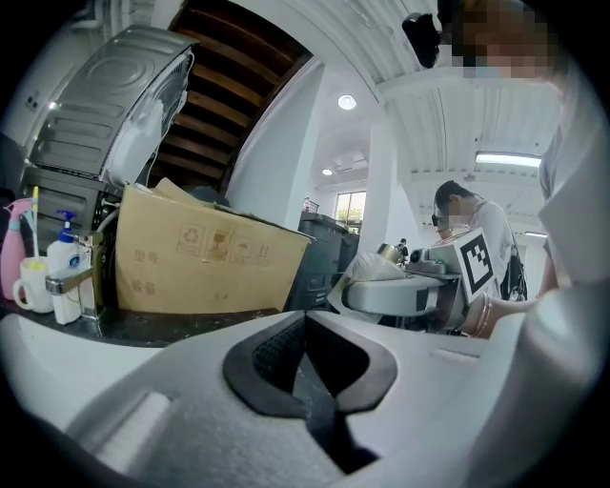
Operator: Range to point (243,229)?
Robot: Approx. 0.34 metres
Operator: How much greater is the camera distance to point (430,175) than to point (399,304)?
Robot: Approx. 2.03 metres
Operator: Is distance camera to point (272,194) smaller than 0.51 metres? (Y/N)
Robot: N
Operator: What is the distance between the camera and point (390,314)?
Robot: Approx. 0.11 metres
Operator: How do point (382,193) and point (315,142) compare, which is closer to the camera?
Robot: Point (315,142)
